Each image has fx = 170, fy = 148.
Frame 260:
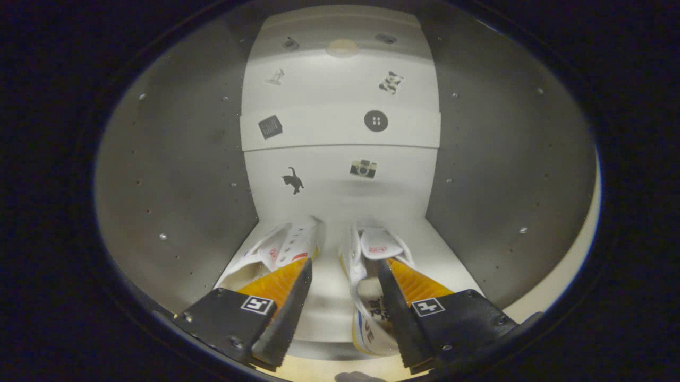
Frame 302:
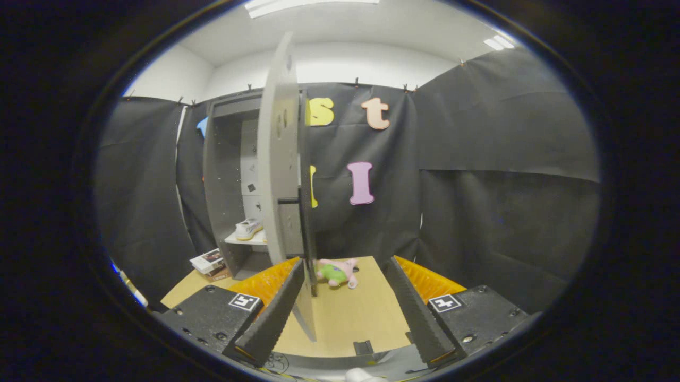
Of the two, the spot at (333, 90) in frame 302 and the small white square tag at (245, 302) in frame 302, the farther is the spot at (333, 90) in frame 302.
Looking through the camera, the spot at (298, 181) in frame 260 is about 0.284 m away.
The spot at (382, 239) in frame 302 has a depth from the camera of 1.147 m.
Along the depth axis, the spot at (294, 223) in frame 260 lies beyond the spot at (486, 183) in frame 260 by 0.126 m.
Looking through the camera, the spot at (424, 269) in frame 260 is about 0.195 m away.
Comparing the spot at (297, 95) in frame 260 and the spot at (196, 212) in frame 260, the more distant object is the spot at (297, 95) in frame 260.
